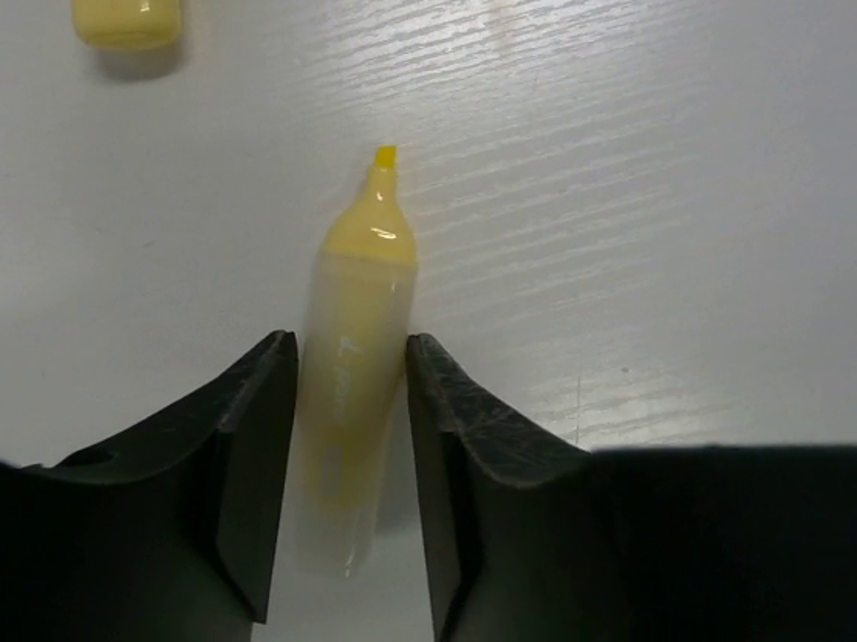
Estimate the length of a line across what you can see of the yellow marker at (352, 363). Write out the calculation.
True span ~ 10.7 cm
Edges: (323, 570), (383, 147)
Apparent span = sqrt((383 - 323)**2 + (570 - 147)**2) = 427 px
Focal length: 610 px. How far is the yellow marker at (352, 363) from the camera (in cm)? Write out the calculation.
Distance = focal length * true span / apparent span = 610 * 10.7 / 427 = 15.3 cm
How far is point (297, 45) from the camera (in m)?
0.15
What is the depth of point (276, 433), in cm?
12.6
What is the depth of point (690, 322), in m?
0.15
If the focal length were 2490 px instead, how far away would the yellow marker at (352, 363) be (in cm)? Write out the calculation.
Distance = focal length * true span / apparent span = 2490 * 10.7 / 427 = 62.4 cm
